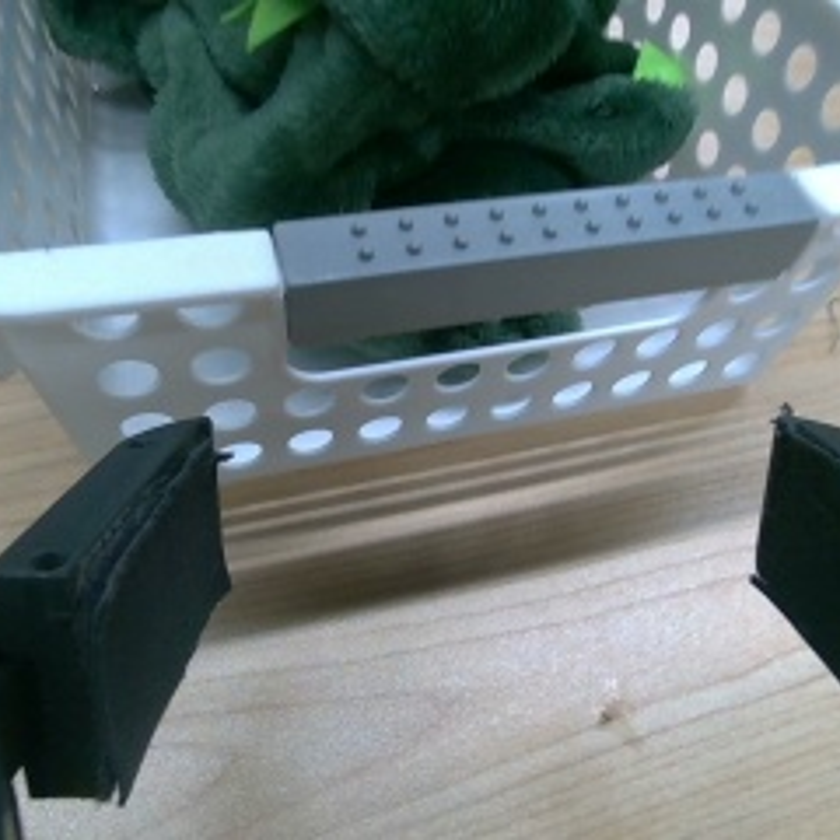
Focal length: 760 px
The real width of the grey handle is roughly 1.6 centimetres.
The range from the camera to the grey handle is 10.2 centimetres.
